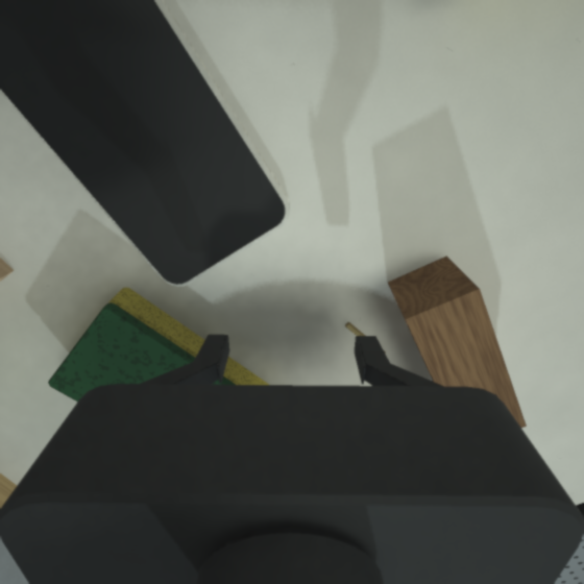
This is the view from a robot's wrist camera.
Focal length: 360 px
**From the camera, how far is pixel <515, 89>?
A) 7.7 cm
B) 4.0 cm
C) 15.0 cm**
C) 15.0 cm

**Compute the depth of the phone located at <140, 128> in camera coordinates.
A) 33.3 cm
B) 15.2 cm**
B) 15.2 cm

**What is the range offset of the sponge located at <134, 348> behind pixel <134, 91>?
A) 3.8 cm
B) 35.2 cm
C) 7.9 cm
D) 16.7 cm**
A) 3.8 cm

